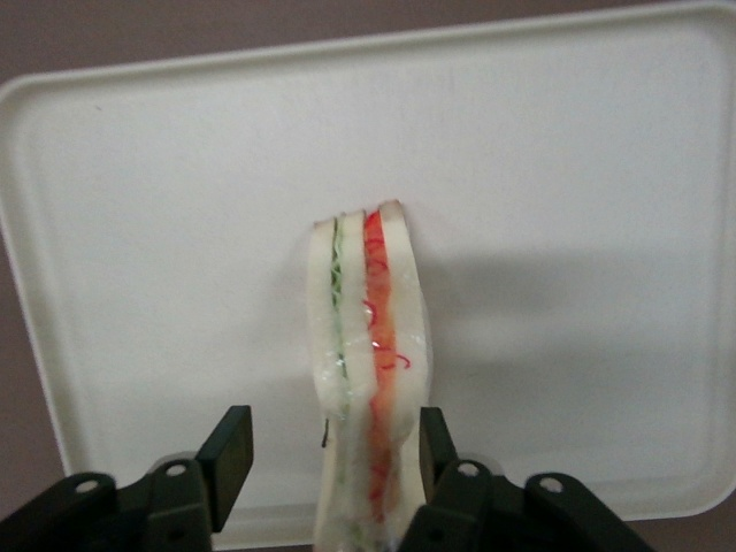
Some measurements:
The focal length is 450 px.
depth at the spot at (507, 73) ... 214 millimeters
est. distance the sandwich at (365, 369) to the spot at (336, 201) ... 91 millimeters
